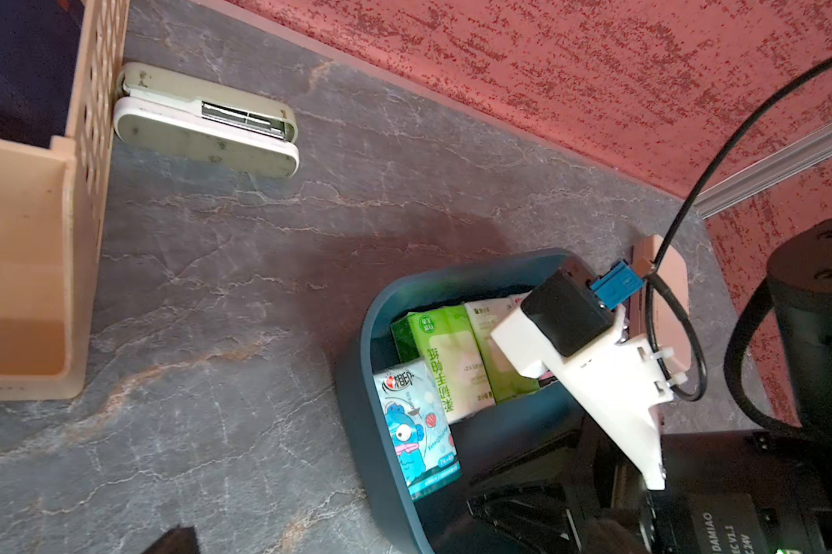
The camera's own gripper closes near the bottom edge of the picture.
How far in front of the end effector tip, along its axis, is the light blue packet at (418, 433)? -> ~121 mm
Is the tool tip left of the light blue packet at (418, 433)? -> Yes
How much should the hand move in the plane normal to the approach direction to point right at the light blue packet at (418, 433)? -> Right: 16 mm; down: 78 mm
